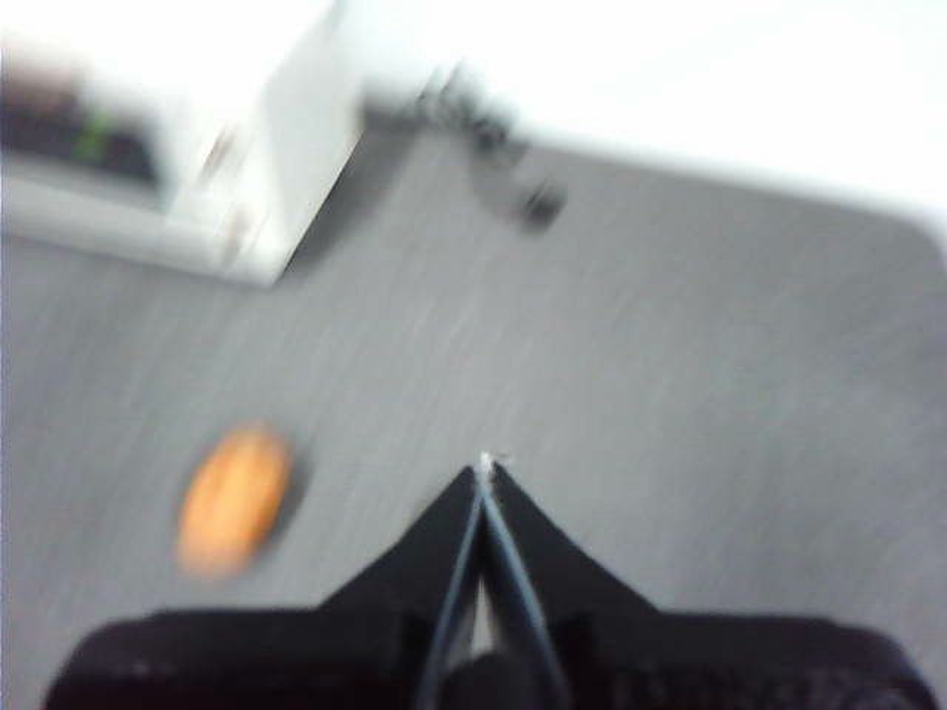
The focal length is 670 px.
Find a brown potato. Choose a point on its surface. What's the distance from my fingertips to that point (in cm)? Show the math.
Where the fingertips would meet: at (484, 481), depth ≈ 13.4 cm
Brown potato: at (234, 494), depth ≈ 46.1 cm
Forward = object depth - fingertip depth = 46.1 - 13.4 = 32.7 cm
Right of the fingertips ≈ -17.2 cm
Down from the fingertips ≈ 7.2 cm
Straight-line distance = √(forward² + right² + down²) = √(32.7² + (-17.2)² + 7.2²) = 37.6 cm
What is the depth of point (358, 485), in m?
0.533
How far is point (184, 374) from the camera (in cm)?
58.2
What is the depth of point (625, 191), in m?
0.809
